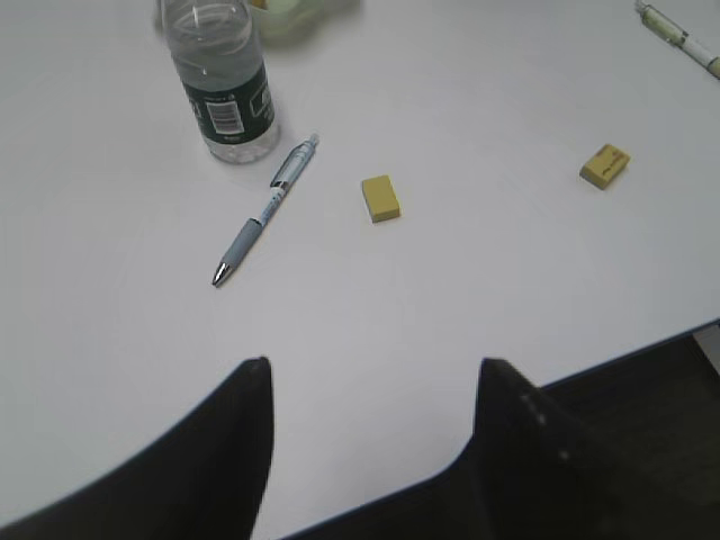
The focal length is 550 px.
how far left-right is the grey-blue pen relative to the hand
I need it in inches. Answer: left 3 inches
What distance separates the grey-blue pen from the camera? I need it in inches. Answer: 16 inches
